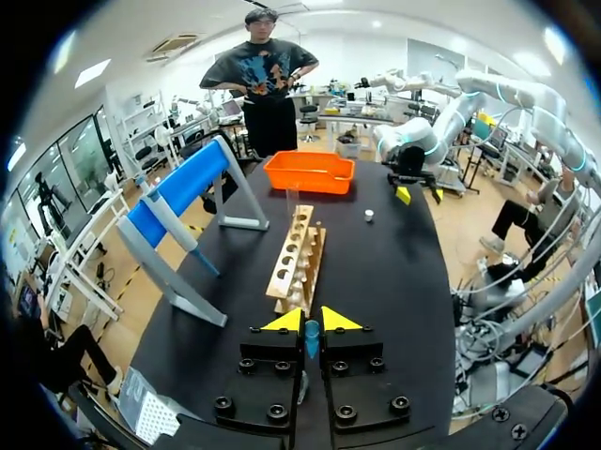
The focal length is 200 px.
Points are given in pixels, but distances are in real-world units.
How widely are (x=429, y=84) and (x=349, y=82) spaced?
3.588 meters

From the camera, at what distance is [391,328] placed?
33.3 cm

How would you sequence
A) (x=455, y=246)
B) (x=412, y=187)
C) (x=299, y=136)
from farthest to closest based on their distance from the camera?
(x=299, y=136), (x=455, y=246), (x=412, y=187)

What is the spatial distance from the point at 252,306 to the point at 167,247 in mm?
1739

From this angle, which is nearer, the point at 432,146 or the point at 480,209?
the point at 432,146

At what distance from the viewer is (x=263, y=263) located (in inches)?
18.25

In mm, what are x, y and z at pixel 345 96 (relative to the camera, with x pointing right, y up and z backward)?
(669, 2665, -3108)

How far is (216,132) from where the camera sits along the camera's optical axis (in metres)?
1.265

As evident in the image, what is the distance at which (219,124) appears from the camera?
5.567 ft

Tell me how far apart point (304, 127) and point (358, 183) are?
3207 millimetres

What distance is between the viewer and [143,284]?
128.0 centimetres

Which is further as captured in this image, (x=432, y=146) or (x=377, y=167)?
(x=377, y=167)

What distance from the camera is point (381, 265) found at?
440 mm

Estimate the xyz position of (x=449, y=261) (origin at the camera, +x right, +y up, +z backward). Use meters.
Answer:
(1.111, -0.210, -1.305)

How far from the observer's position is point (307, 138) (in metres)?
3.136

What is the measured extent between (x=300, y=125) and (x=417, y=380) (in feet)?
12.602

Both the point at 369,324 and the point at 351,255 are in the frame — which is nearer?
the point at 369,324

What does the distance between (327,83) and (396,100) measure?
1.725 meters

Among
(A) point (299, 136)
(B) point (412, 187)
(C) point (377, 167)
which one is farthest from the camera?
(A) point (299, 136)

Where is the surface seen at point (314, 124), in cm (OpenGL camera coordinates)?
(7.4, 204.9, -328.5)

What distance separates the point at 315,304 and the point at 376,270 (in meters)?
0.159

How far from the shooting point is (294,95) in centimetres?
342.5

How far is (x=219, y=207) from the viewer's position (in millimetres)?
528
